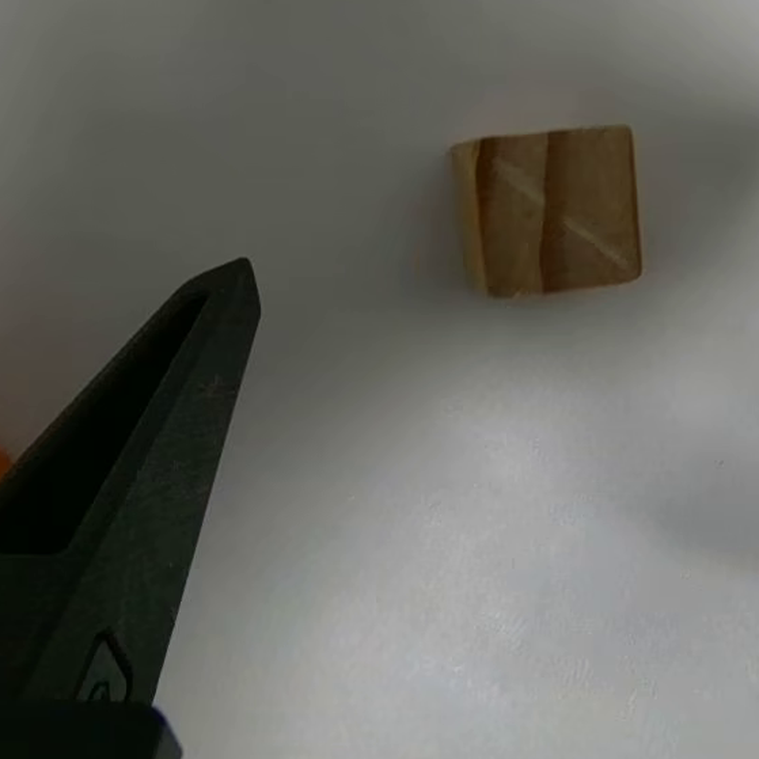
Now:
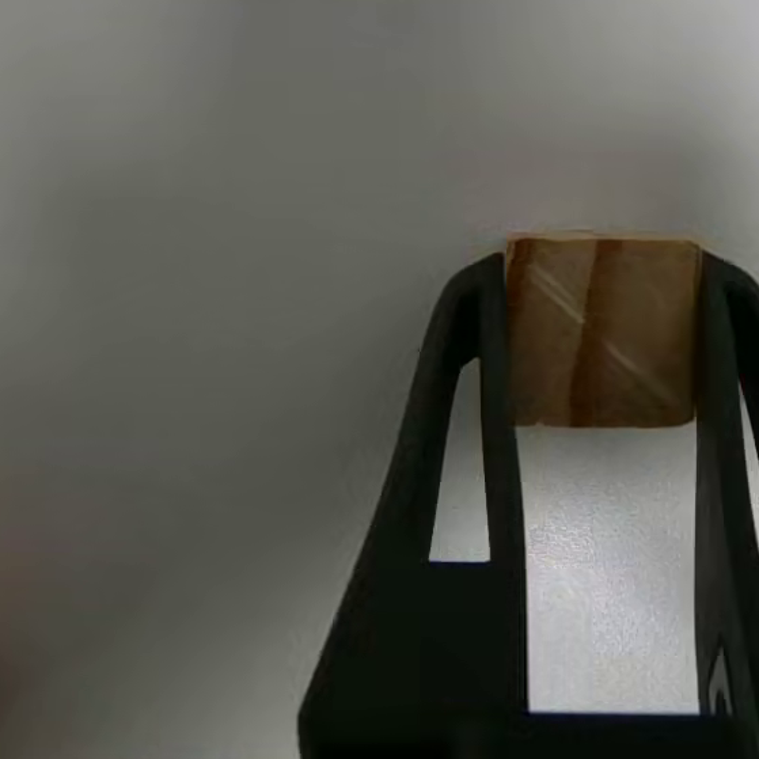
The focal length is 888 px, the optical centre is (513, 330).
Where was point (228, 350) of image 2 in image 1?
[275, 245]
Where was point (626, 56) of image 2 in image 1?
[640, 22]
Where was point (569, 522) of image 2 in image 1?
[558, 425]
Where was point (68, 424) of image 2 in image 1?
[129, 297]
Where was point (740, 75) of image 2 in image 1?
[735, 49]
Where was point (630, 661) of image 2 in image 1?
[600, 555]
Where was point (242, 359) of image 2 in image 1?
[287, 254]
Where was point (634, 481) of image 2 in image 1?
[616, 394]
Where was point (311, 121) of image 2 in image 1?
[365, 50]
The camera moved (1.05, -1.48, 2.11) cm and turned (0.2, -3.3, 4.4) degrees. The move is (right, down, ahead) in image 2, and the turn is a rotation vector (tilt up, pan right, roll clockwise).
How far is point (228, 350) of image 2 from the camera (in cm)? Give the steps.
In image 1: (275, 245)
Lens distortion: small
Without the rotation = (275, 245) rotated by (-0.2, 3.3, -4.4) degrees = (323, 266)
Parallax in x = 323 - 228 = 95 px
Pixels from centre = 323 - 513 = -190 px
Depth = (focal length * move right - pixels from centre * move ahead) / parallax = (888 * 1.05 - (-190) * 2.11) / 95 = (932.4 - (-400.9)) / 95 = 1333.3 / 95 = 14.0 cm
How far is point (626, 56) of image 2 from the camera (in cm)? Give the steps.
In image 1: (640, 22)
Lens distortion: small
Without the rotation = (640, 22) rotated by (-0.2, 3.3, -4.4) degrees = (668, 12)
Parallax in y = 12 - 56 = -44 px
Pixels from centre = 12 - 330 = -318 px
Depth = (focal length * move down - pixels from centre * move ahead) / parallax = (888 * (-1.48) - (-318) * 2.11) / (-44) = (-1314.24 - (-670.98)) / (-44) = -643.26 / (-44) = 14.6 cm
